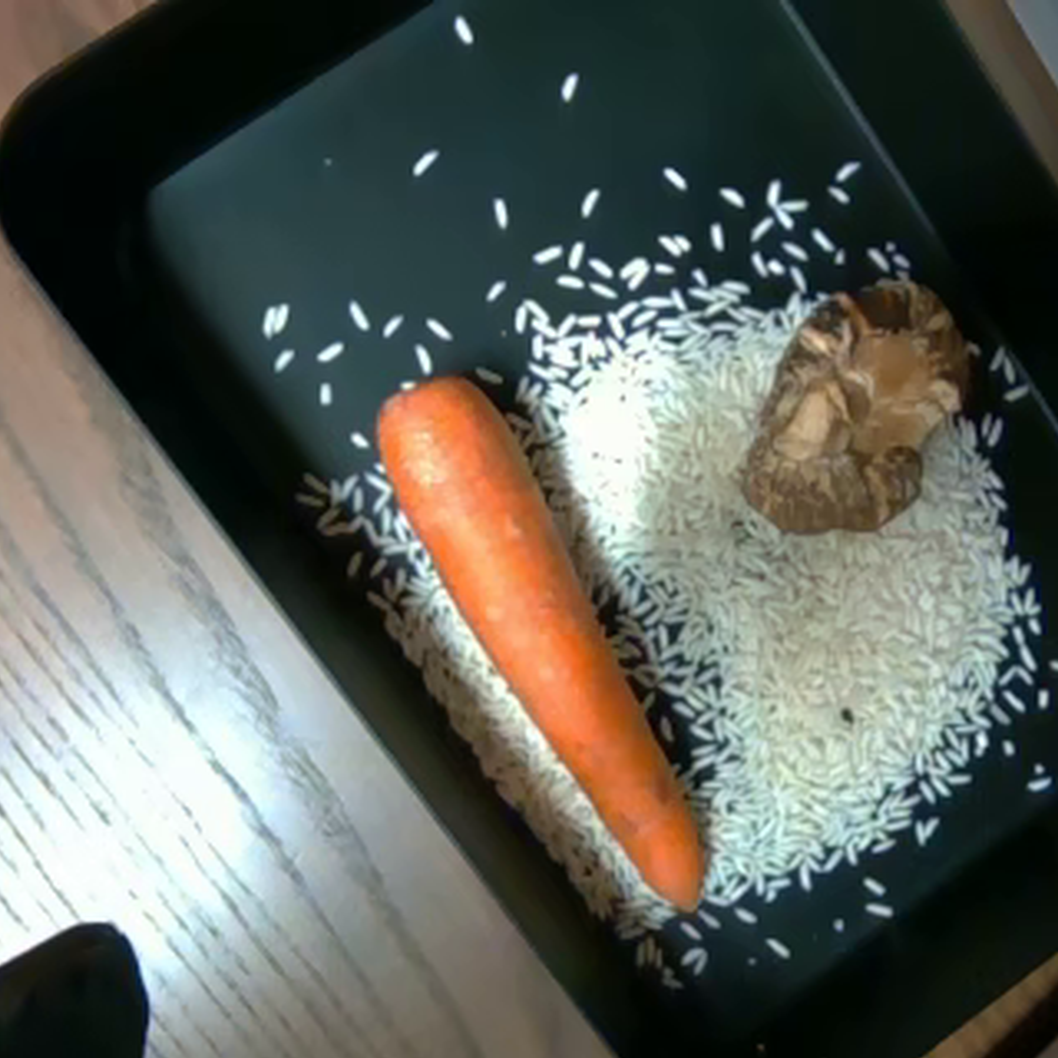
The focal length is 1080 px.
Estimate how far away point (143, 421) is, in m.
0.218
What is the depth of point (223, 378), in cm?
24.9
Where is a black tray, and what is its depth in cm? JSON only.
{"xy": [206, 193], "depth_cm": 24.6}
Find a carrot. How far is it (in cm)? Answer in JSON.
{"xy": [451, 451], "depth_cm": 22.6}
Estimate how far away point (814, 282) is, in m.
0.263
